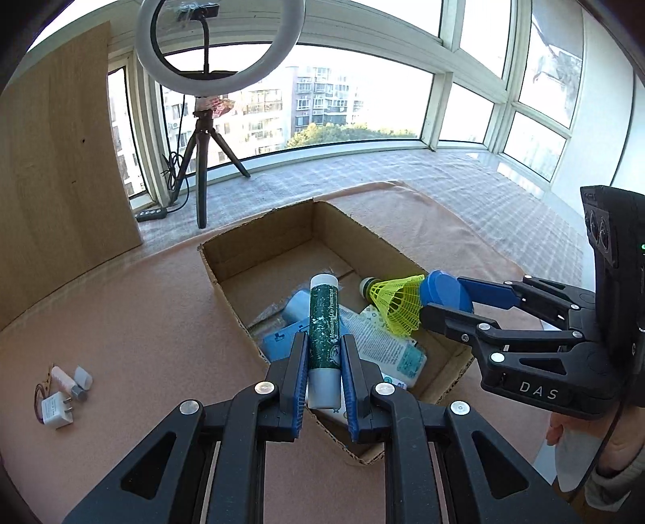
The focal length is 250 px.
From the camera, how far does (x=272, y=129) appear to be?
0.521 meters

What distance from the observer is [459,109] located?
82.0 centimetres

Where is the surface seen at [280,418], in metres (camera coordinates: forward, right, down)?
(0.066, -0.013, 0.044)

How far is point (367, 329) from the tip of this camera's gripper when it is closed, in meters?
0.097

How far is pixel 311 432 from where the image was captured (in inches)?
7.22

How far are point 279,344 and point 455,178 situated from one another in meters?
0.685

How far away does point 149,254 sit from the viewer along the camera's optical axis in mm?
320

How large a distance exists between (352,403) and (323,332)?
0.144ft

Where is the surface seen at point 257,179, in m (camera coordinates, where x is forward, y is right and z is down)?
(0.495, -0.142, -0.206)

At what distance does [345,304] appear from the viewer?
278 millimetres

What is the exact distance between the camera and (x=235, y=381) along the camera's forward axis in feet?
0.688

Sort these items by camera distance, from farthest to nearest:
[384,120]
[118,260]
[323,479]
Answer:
[384,120] > [118,260] > [323,479]

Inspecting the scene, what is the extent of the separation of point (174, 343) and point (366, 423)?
0.792ft

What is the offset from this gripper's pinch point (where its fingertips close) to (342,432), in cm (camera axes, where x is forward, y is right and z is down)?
(5.0, 1.7, 10.0)

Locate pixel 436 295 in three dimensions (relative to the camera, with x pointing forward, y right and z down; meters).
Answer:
(0.158, 0.077, 0.014)

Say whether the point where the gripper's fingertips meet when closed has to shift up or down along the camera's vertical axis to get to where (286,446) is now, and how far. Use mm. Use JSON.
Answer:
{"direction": "down", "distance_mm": 112}

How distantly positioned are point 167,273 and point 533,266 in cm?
65.1

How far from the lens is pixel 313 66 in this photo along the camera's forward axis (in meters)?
0.446

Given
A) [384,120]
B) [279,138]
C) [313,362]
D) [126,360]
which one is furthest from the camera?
[384,120]

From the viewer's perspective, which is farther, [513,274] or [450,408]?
[513,274]

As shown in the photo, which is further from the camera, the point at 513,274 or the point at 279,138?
the point at 279,138

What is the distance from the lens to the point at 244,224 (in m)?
0.270

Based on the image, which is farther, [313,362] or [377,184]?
[377,184]

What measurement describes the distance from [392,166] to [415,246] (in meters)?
0.359

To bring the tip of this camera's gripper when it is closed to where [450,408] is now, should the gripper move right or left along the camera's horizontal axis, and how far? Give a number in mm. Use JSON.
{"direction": "right", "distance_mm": 41}

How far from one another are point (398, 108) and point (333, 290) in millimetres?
813

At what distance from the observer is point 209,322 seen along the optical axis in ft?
0.826
